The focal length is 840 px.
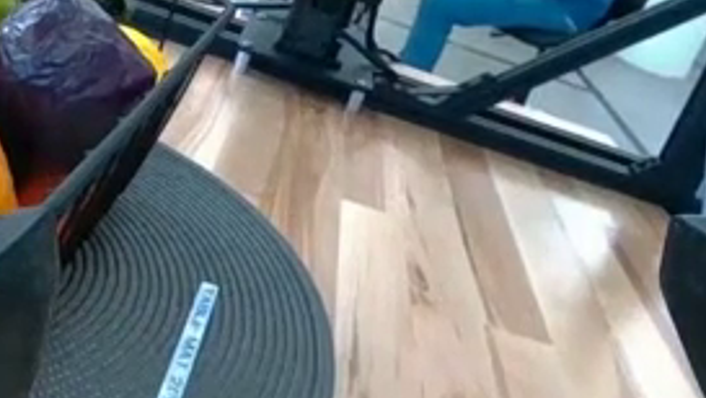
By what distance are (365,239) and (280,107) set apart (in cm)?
19.1

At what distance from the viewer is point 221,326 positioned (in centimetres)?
39.9

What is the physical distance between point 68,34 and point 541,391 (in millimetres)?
301

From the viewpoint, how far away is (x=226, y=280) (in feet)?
1.42

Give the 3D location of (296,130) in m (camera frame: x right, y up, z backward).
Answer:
(-0.045, 0.054, -0.647)

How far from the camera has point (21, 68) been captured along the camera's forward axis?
0.967ft

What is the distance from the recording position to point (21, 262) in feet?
0.31

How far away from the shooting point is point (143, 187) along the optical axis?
484mm

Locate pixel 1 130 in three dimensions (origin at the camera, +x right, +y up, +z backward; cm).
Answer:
(-13.3, 2.6, -30.7)

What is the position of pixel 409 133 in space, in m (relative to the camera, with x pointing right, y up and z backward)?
(0.048, 0.058, -0.732)

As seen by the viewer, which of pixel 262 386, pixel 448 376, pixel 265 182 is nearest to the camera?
pixel 262 386

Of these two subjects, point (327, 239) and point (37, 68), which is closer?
point (37, 68)

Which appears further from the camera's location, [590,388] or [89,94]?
[590,388]

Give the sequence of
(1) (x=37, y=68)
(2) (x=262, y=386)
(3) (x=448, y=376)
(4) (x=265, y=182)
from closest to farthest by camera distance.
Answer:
(1) (x=37, y=68) < (2) (x=262, y=386) < (3) (x=448, y=376) < (4) (x=265, y=182)

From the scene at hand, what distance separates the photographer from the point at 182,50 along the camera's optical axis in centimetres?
72.1

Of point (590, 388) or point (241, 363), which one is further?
point (590, 388)

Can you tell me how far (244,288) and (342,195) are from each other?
15.9cm

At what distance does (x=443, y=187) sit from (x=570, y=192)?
153mm

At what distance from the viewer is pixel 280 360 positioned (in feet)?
1.30

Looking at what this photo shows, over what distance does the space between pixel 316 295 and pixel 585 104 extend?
11.315ft

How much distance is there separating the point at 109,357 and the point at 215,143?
0.816 ft

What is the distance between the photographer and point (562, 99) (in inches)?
144.03

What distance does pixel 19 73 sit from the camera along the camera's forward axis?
0.29 metres
